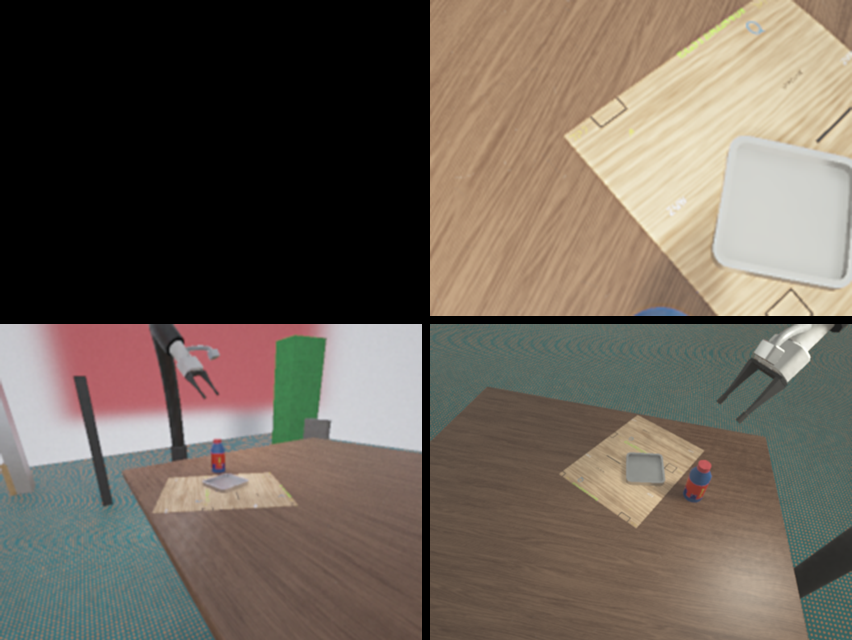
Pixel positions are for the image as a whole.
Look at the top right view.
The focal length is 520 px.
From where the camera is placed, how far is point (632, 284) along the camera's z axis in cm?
36.3

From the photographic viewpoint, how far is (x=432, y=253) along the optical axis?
1.200ft

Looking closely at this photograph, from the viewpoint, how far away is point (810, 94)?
17.00 inches

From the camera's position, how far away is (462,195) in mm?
386

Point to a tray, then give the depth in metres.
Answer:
(787, 214), 0.384 metres

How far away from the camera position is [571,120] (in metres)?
0.415

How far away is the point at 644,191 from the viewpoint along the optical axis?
1.285 feet
